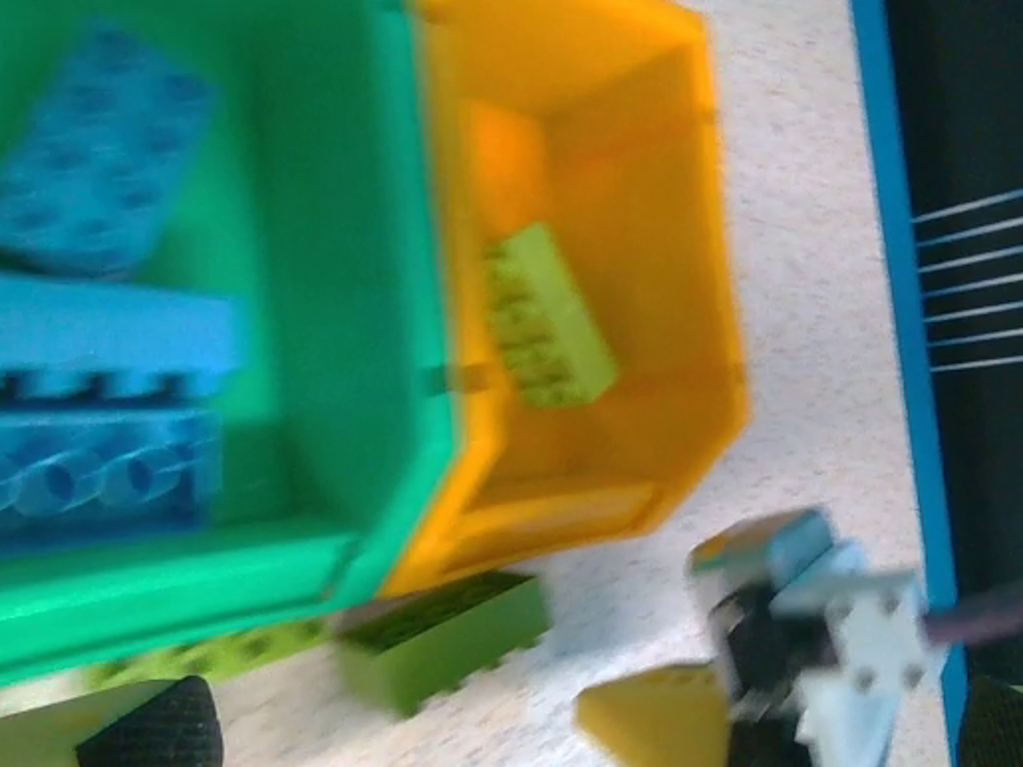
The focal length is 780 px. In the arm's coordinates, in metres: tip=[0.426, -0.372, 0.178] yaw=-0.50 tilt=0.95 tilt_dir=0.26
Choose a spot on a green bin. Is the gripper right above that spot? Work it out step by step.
Green bin: at (390, 203)
Spot straight below the gripper: (216, 629)
Error right in the image ≈ 0.018 m
Error up in the image ≈ 0.099 m
Image right, in the arm's axes = (cos(yaw), sin(yaw)) = (cos(-0.50), sin(-0.50)) = (0.878, -0.479)
Image up, in the arm's axes = (-sin(yaw), cos(yaw)) = (0.479, 0.878)
Move = error right * image right + error up * image up = 0.018 * (0.878, -0.479) + 0.099 * (0.479, 0.878) = (0.063, 0.078) m
New position = tip + move = (0.426, -0.372) + (0.063, 0.078) = (0.489, -0.294) m
Distance to move = sqrt(0.063^2 + 0.078^2) = 0.100 m
Lined up (within 0.02 m)? 0.100 >= 0.02, so no
